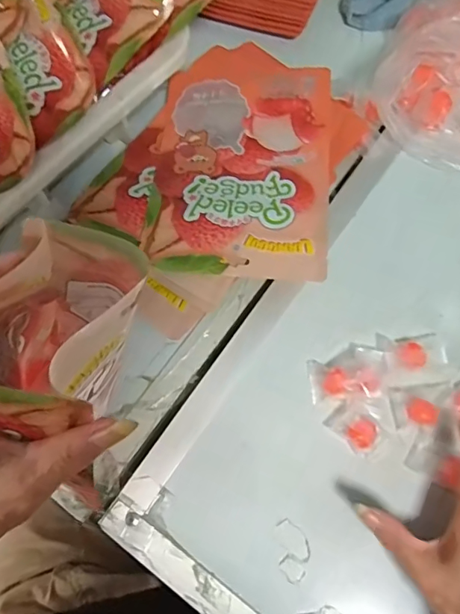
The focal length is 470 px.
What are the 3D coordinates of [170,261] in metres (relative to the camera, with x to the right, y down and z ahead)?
(-0.049, -0.038, 0.394)

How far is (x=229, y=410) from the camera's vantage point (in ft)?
1.281

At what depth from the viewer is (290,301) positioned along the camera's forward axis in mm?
415

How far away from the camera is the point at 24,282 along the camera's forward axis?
224 millimetres

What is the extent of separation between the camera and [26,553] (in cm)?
46.0

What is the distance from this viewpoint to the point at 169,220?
0.407 metres

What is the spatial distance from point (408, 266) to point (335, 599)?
274 mm

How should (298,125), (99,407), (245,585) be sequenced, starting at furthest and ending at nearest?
(298,125) → (99,407) → (245,585)

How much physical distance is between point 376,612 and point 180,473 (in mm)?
175

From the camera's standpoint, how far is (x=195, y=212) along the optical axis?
40.8cm

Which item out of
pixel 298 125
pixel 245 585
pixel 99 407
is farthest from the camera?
pixel 298 125

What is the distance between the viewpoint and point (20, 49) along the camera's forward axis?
1.244 ft

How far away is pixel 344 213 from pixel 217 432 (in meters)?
0.228

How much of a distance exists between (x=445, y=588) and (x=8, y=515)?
27.3cm

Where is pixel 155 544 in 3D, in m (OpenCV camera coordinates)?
(-0.057, 0.181, 0.359)

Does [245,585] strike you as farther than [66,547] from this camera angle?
No

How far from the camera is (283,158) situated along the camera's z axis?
436 millimetres

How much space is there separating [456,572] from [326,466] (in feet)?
0.351

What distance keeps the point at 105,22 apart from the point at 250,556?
0.445 meters

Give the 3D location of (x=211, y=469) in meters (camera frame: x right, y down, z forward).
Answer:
(-0.015, 0.130, 0.377)

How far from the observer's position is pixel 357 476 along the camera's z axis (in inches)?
14.54

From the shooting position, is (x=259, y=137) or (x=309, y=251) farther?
(x=259, y=137)

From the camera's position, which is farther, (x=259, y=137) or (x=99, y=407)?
(x=259, y=137)
